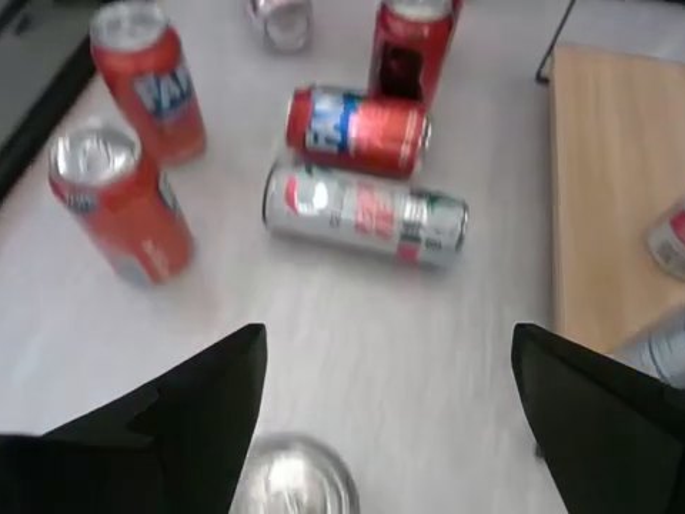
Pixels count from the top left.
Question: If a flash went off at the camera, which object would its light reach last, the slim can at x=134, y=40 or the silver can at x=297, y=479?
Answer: the slim can

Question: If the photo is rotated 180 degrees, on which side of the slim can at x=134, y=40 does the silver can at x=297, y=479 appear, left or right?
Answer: left

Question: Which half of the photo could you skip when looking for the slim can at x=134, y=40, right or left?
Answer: right

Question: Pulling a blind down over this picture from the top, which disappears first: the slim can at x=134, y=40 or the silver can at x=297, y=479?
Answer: the slim can

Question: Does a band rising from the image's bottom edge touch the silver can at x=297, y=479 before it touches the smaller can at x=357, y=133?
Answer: yes

